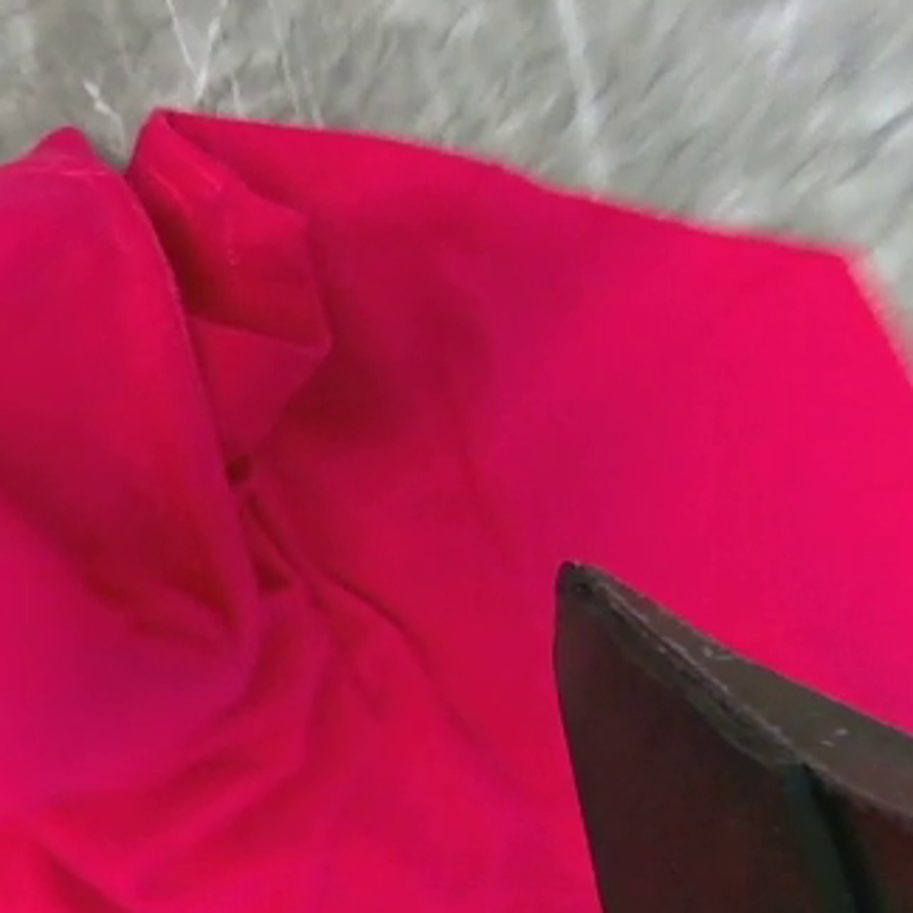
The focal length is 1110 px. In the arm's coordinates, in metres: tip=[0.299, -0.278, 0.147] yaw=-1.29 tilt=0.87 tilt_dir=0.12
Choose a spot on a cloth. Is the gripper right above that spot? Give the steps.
Cloth: pixel (269, 410)
Spot straight below the gripper: (205, 524)
Error right in the image ≈ 0.016 m
Error up in the image ≈ 0.024 m
Image right, in the arm's axes = (cos(yaw), sin(yaw)) = (cos(-1.29), sin(-1.29)) = (0.277, -0.961)
Image up, in the arm's axes = (-sin(yaw), cos(yaw)) = (0.961, 0.277)
Move = error right · image right + error up · image up = 0.016 · (0.277, -0.961) + 0.024 · (0.961, 0.277) = (0.027, -0.009) m
New position = tip + move = (0.299, -0.278) + (0.027, -0.009) = (0.326, -0.287) m
Length of the move = √(0.027² + (-0.009)²) = 0.028 m
Lined up (within 0.02 m)? 0.028 ≥ 0.02, so no
